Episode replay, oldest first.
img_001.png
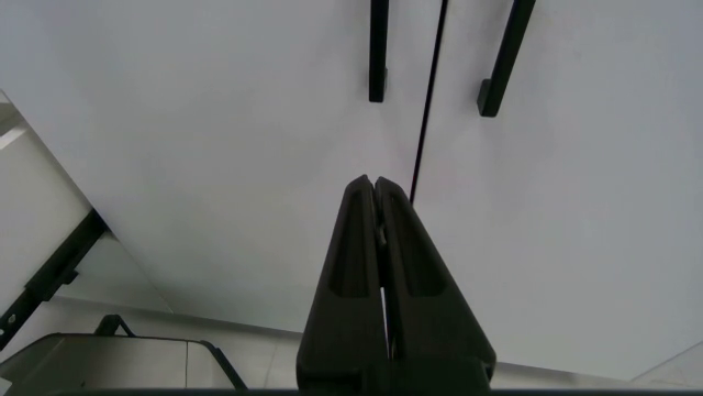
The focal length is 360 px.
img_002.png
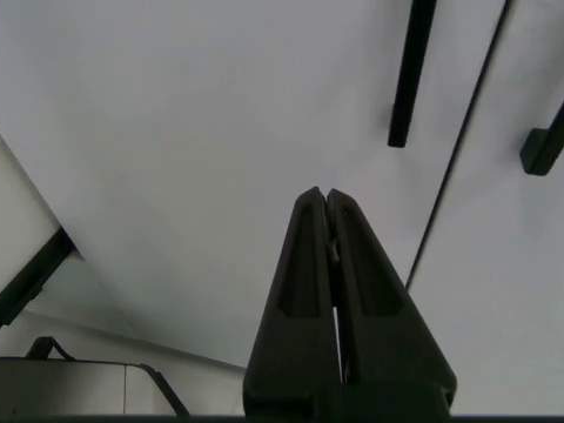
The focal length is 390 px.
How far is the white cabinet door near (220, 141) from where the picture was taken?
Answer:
0.256 m
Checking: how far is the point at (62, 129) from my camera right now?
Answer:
0.293 m
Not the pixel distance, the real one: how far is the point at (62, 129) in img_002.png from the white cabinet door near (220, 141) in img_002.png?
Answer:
0.130 m
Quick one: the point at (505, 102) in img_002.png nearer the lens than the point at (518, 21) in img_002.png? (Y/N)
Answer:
N
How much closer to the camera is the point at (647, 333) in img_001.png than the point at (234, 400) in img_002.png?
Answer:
0.251 m
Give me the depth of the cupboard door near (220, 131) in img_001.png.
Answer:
0.289 m
